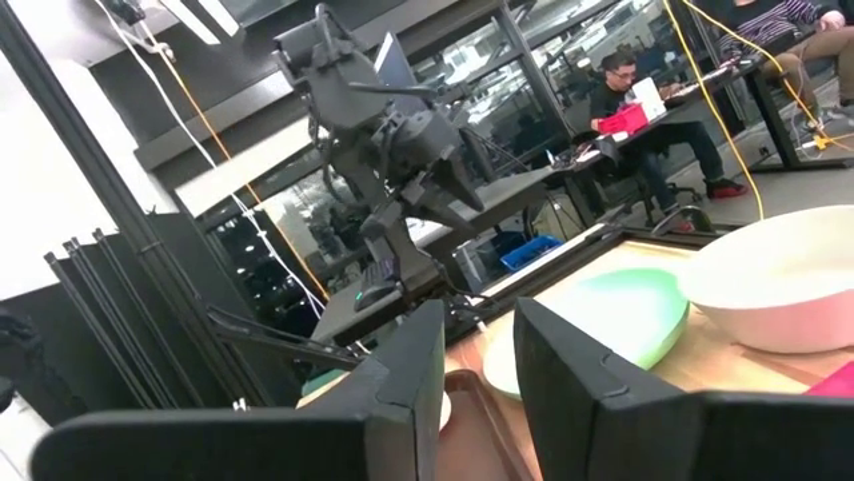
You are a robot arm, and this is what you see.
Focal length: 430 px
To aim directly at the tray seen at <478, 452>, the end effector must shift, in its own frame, down.
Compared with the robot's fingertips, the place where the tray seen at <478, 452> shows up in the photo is lower.
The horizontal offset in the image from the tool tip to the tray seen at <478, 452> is 3.4 centimetres right.
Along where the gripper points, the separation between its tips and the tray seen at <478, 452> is 25.4 centimetres.
